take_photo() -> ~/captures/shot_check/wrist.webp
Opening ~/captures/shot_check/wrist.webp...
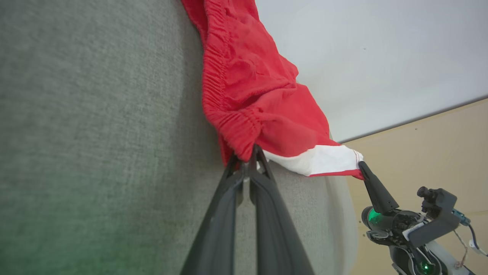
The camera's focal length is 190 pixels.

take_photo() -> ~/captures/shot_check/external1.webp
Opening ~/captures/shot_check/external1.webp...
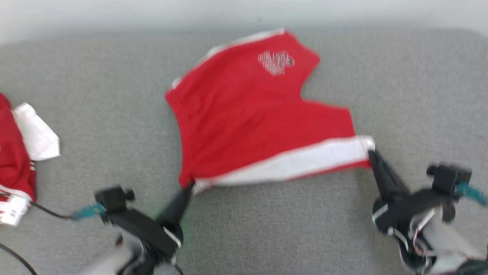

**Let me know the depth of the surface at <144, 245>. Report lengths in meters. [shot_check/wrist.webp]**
0.082 m

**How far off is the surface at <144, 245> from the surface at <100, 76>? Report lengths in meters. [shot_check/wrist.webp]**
0.077 m

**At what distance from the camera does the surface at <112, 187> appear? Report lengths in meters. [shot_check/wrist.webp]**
0.074 m

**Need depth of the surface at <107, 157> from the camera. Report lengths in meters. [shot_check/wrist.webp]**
0.074 m

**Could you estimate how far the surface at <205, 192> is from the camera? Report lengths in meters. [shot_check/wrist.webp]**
0.119 m

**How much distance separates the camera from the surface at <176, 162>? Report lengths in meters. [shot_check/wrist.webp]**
0.104 m

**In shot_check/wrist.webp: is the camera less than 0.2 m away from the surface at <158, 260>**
Yes

